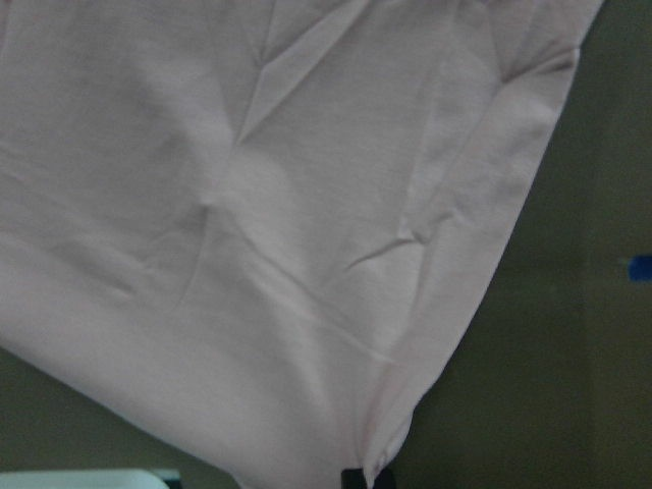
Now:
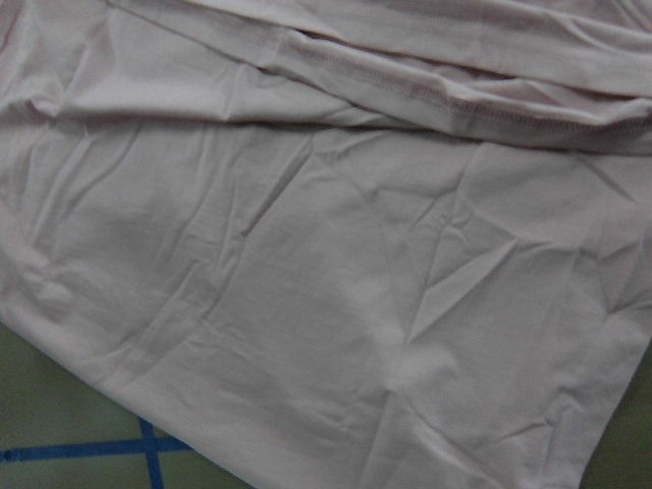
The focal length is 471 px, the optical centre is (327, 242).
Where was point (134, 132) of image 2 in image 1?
out of view
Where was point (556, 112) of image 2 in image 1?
out of view
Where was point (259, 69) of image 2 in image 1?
out of view
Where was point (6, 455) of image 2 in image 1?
out of view
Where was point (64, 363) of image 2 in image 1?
out of view
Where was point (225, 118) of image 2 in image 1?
out of view
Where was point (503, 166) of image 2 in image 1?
out of view
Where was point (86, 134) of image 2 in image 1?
out of view
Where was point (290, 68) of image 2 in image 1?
out of view
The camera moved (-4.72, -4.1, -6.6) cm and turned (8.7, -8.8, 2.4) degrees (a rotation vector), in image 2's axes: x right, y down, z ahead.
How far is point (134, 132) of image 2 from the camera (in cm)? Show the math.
Match in image 1: out of view, so can't triangulate
Depth by eye ~ 31.4 cm
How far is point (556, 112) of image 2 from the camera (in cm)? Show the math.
Match in image 1: out of view, so can't triangulate
Depth by eye ~ 23.9 cm
